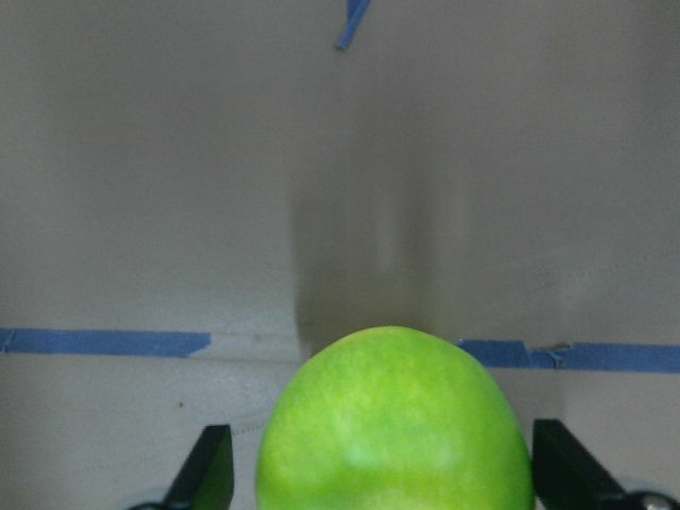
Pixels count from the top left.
Query: What's the depth of pixel 70,472 in this frame (cm)?
Result: 20.1 centimetres.
Query: Pick the nearer of pixel 617,61 and pixel 149,465.
Result: Pixel 617,61.
Query: Quick sanity check: pixel 134,249 more than 30 centimetres out from the camera? True or false?
Result: False.
